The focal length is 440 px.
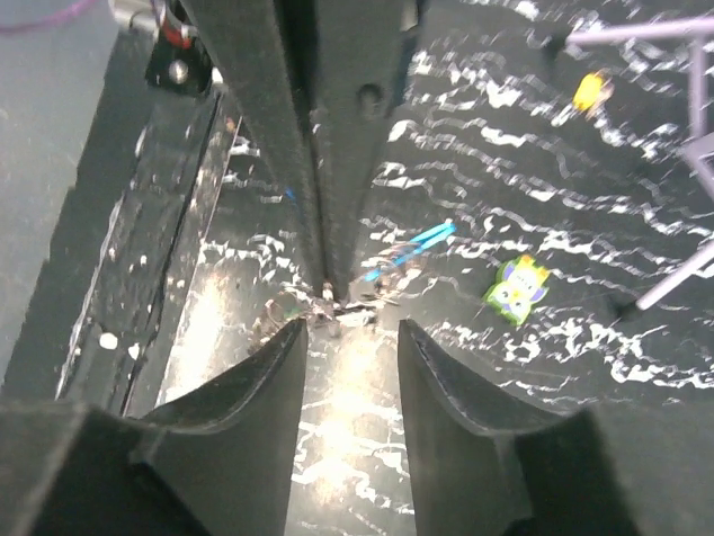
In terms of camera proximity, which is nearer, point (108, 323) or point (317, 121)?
point (317, 121)

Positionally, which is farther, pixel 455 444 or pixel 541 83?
pixel 541 83

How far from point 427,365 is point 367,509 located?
1.406 feet

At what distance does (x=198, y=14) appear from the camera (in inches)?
3.93

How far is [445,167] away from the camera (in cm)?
51.8

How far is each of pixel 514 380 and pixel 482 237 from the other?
0.166 metres

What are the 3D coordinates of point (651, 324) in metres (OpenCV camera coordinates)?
(0.353, 0.068, 0.523)

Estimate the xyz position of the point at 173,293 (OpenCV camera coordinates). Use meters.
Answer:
(-0.196, 0.027, 0.471)

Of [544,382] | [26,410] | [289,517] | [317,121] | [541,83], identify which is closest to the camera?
[26,410]

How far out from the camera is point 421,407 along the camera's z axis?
9.6 cm

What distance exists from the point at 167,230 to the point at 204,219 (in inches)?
1.62

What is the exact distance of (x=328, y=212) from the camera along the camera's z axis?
0.144m

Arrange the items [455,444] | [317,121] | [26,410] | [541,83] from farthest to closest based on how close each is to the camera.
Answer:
[541,83]
[317,121]
[455,444]
[26,410]

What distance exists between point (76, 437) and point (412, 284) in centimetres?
47.1

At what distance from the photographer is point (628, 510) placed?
30 millimetres

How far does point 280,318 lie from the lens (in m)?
0.468

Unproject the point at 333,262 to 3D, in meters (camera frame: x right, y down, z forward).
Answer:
(-0.008, -0.002, 0.157)

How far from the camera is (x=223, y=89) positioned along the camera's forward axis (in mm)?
505

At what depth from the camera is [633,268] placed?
1.737 ft

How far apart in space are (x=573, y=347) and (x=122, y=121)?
1.871 feet

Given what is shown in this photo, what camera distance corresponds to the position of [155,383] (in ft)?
1.497

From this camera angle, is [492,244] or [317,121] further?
[492,244]

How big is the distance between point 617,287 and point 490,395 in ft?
1.722
